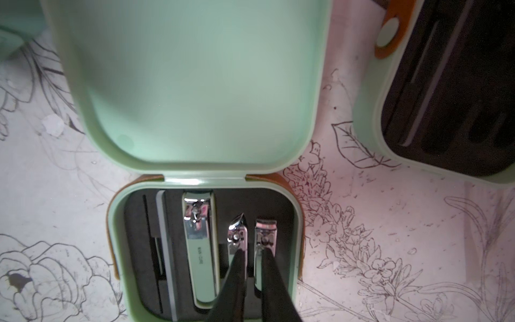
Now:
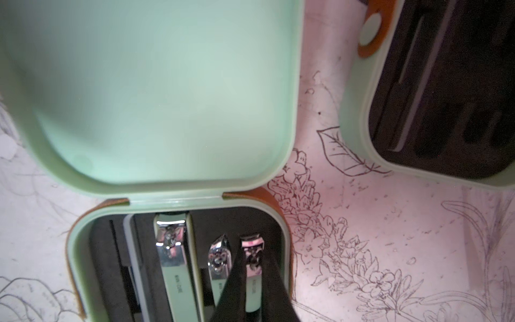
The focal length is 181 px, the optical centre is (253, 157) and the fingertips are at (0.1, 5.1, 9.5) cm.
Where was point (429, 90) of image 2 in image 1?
[439, 91]
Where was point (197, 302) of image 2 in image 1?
[214, 273]
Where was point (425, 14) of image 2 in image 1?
[440, 19]
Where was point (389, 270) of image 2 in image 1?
[390, 258]
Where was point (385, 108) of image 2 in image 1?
[396, 105]
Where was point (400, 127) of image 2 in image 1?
[410, 123]
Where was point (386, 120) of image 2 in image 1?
[397, 116]
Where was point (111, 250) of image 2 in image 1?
[142, 222]
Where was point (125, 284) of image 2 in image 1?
[152, 253]
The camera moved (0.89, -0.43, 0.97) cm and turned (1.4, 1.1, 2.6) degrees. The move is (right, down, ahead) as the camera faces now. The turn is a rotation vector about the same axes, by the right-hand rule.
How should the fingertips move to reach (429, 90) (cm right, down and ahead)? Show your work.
Same point in image 1: (439, 91)
Lens distortion: small
Corrected for the turn = (439, 91) rotated by (-1.4, -1.1, -2.6) degrees = (427, 89)
Shift in x = 427 - 429 = -2 px, too small to triangulate
Depth ≈ 8.6 cm
Right of the camera ≈ 8.4 cm
Down from the camera ≈ -3.0 cm
Offset = (right, down, depth) - fingertips = (8.4, -3.0, 8.6) - (0.1, 5.1, 9.5) = (8.3, -8.1, -0.9) cm
Is that point where the fingertips would close? no
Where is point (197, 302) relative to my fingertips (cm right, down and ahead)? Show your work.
Same point in image 1: (214, 273)
Lens distortion: small
Corrected for the turn = (214, 273) rotated by (-1.4, -1.1, -2.6) degrees = (215, 282)
Shift in y = 282 - 302 = -20 px
Pixels from centre = 282 - 157 = 125 px
Depth = (focal length * move down - pixels from centre * move ahead) / shift = (181 * (-0.43) - 125 * 0.97) / (-20) = (-77.83 - 121.25) / (-20) = -199.08 / (-20) = 10.0 cm
Right of the camera ≈ -3.1 cm
Down from the camera ≈ 7.4 cm
Offset = (right, down, depth) - fingertips = (-3.1, 7.4, 10.0) - (0.1, 5.1, 9.5) = (-3.2, 2.3, 0.5) cm
Is that point where the fingertips would close? no
